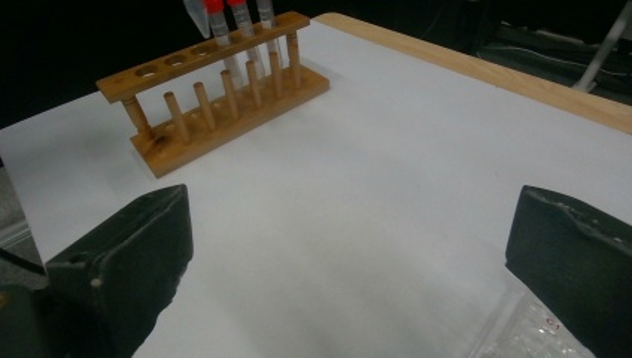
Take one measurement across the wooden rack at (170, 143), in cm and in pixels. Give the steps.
Real size ~ 20.2 cm
Opposite edges: (134, 126), (300, 64)
Apparent size = sqrt((300 - 134)**2 + (126 - 64)**2) = 177 px
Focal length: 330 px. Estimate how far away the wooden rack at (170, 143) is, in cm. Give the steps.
Depth = focal length * real size / apparent size = 330 * 20.2 / 177 = 37.7 cm
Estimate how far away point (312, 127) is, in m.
0.376
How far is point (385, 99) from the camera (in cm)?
41.0
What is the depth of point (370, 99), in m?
0.412
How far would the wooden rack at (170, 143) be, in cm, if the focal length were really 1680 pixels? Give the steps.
Depth = focal length * real size / apparent size = 1680 * 20.2 / 177 = 191.7 cm
